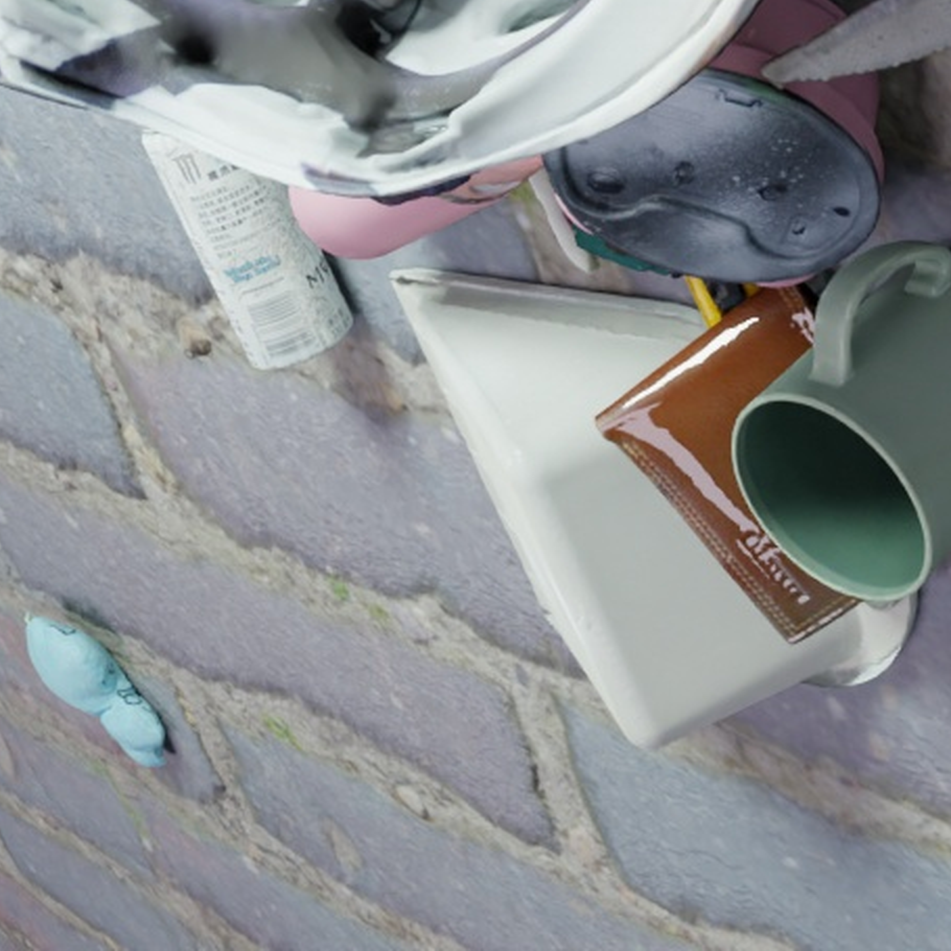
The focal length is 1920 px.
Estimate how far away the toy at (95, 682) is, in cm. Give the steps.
Opposite edges: (25, 625), (166, 743)
True span ~ 15.1 cm
Span in the image = sqrt((166 - 25)**2 + (743 - 625)**2) = 184 px
Depth = focal length * true span / span in the image = 1920 * 15.1 / 184 = 157.6 cm
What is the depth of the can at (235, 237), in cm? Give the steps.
Opposite edges: (166, 135), (281, 369)
True span ~ 13.3 cm
Span in the image = sqrt((281 - 166)**2 + (369 - 135)**2) = 261 px
Depth = focal length * true span / span in the image = 1920 * 13.3 / 261 = 97.8 cm
